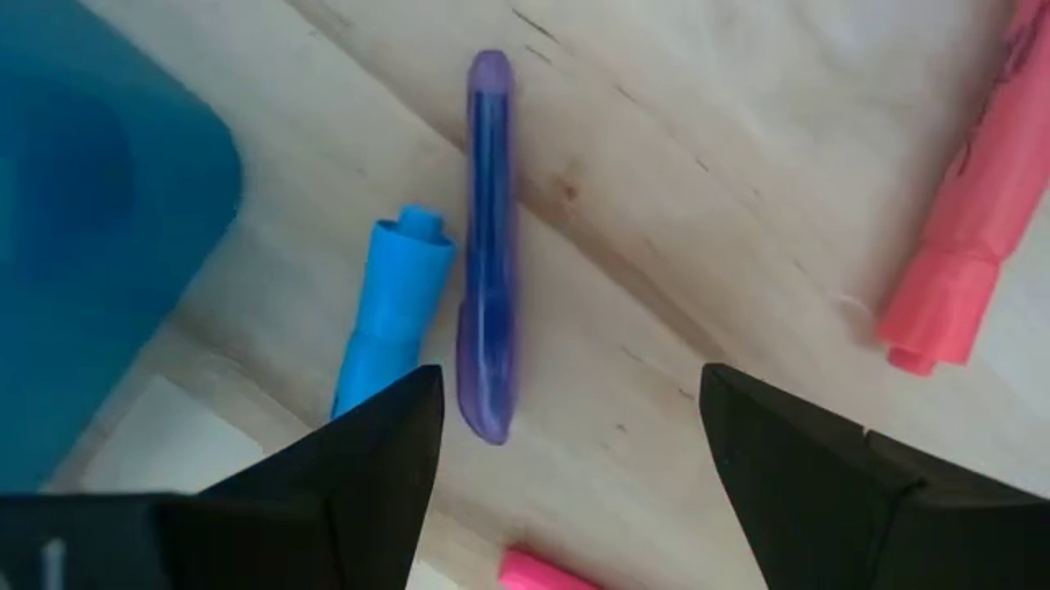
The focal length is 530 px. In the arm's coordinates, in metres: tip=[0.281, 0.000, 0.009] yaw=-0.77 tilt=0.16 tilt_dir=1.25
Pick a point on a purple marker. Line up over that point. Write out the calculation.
Purple marker: pixel (486, 343)
Going straight down, the gripper lands at: (577, 355)
Gap right in the image: about -0.022 m
Gap up in the image: about 0.005 m
Image right, in the arm's axes = (cos(yaw), sin(yaw)) = (cos(-0.77), sin(-0.77)) = (0.718, -0.696)
Image up, in the arm's axes = (-sin(yaw), cos(yaw)) = (0.696, 0.718)
Move = gap right * image right + gap up * image up = -0.022 * (0.718, -0.696) + 0.005 * (0.696, 0.718) = (-0.012, 0.019) m
Goal = tip + move = (0.281, 0.000) + (-0.012, 0.019) = (0.269, 0.019) m
Distance to move = sqrt((-0.012)^2 + 0.019^2) = 0.022 m
Lined up to begin with (within 0.02 m)? 0.022 >= 0.02, so no
